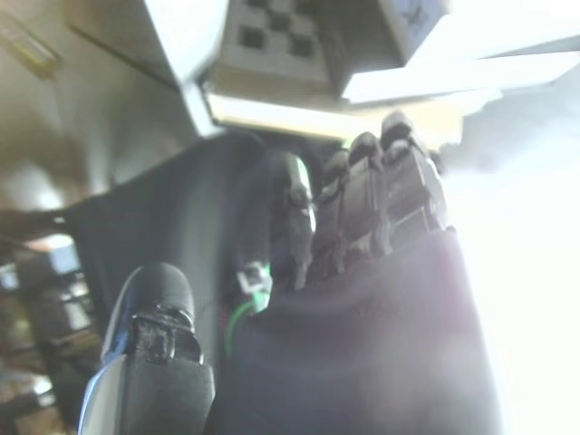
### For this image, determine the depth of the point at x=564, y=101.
Roughly 30.3 cm

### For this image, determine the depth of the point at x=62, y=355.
Roughly 165.9 cm

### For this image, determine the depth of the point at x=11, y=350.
Roughly 156.1 cm

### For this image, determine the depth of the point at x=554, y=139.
Roughly 32.2 cm

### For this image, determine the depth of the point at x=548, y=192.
Roughly 34.6 cm

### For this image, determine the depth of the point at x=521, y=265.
Roughly 41.5 cm

